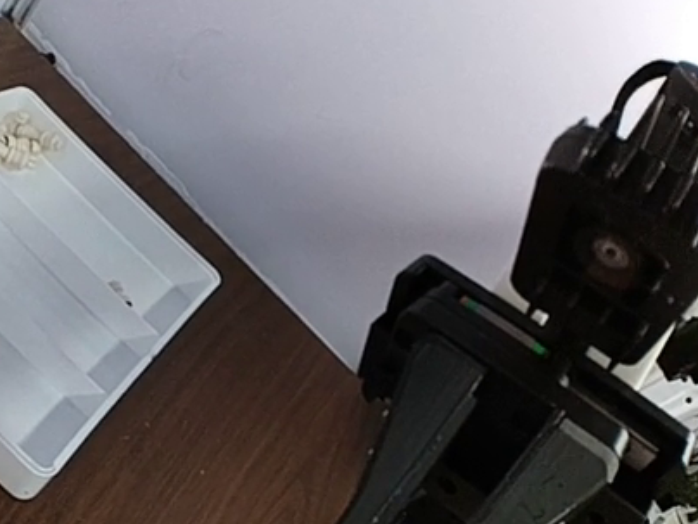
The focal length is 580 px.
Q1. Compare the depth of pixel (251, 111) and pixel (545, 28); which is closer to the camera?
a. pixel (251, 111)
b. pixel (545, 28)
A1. b

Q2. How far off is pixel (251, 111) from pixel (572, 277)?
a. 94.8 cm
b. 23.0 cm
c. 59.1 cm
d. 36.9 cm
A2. c

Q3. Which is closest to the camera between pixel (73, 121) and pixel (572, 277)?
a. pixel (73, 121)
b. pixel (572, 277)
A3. b

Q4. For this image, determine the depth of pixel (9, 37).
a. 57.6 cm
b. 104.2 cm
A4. a

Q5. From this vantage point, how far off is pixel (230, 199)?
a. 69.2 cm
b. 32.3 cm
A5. a

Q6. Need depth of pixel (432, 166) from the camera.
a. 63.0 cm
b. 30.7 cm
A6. a

